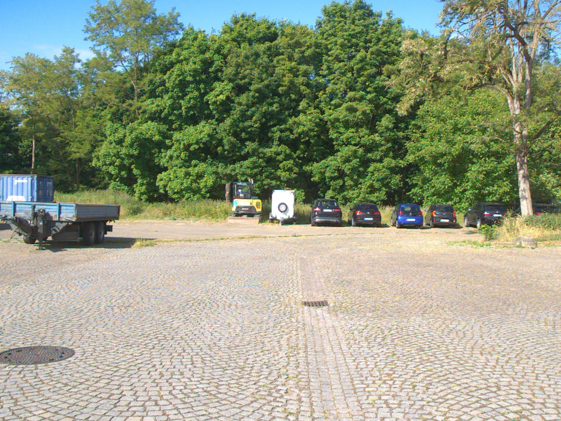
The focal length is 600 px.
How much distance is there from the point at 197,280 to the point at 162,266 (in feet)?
10.7

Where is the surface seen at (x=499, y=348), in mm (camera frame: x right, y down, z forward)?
(2395, 1432, 6471)

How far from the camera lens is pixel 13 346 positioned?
6.54 m

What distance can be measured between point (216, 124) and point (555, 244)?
3372 cm

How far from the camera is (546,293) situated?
9.97 meters

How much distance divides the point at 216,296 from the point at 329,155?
4398 centimetres

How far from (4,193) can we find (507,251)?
94.0ft

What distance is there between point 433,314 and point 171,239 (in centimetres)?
1808

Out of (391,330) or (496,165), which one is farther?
(496,165)

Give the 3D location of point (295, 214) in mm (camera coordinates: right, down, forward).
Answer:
(973, 237, 38860)

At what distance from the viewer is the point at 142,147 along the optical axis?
164 feet

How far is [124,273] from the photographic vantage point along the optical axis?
13345mm

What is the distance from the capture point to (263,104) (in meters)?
49.2

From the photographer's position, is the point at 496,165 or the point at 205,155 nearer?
the point at 496,165

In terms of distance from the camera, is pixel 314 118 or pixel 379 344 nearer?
pixel 379 344

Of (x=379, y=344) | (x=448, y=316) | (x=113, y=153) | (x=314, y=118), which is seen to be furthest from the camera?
(x=314, y=118)

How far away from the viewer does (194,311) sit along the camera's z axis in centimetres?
865

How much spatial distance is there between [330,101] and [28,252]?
141 ft

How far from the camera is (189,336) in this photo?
703 centimetres

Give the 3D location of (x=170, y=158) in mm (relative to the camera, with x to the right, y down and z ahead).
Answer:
(-8962, -4022, 49041)

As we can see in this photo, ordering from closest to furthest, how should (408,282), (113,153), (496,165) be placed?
(408,282) < (496,165) < (113,153)

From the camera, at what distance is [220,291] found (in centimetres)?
1063

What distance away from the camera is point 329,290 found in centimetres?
1149
